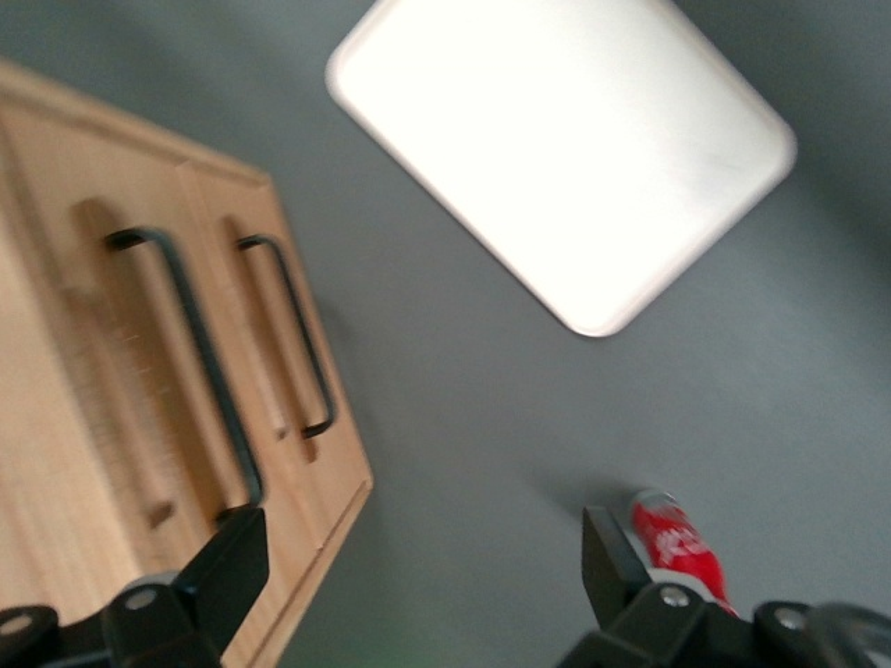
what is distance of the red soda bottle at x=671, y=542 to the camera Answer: Around 47.6 cm.
